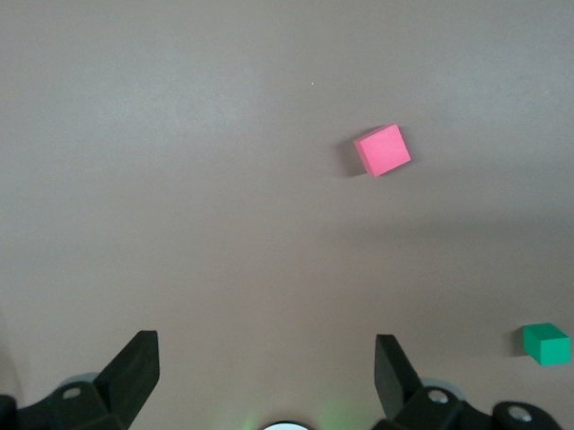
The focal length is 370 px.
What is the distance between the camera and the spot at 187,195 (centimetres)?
The estimated depth of the spot at 187,195 from the camera is 63.3 cm.
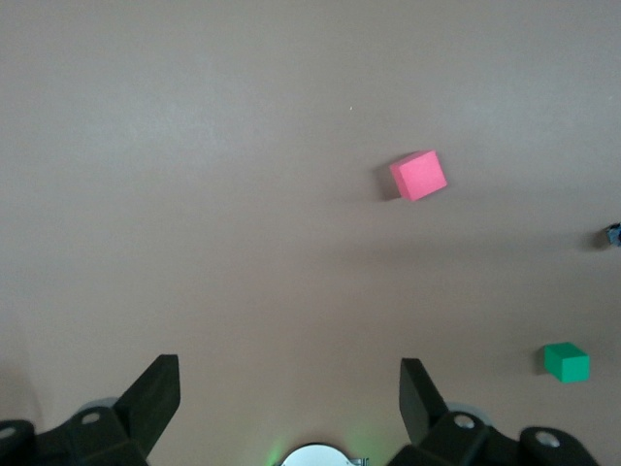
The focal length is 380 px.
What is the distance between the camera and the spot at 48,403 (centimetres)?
The estimated depth of the spot at 48,403 from the camera is 70.5 cm.
